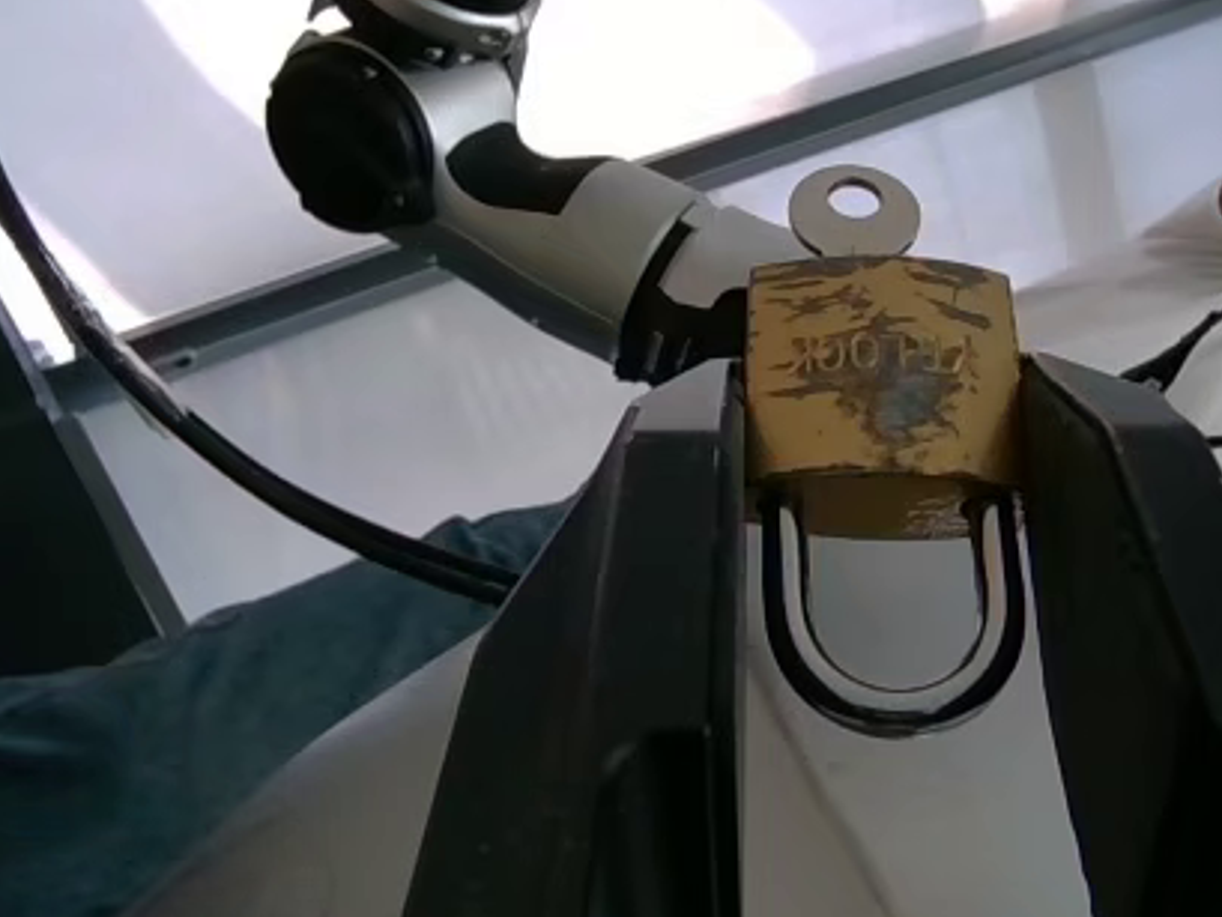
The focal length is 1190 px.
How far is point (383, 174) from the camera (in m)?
0.40
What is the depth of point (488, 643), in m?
0.07
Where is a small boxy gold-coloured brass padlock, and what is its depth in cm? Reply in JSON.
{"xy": [882, 350], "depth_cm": 10.4}
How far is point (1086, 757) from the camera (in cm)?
8.2
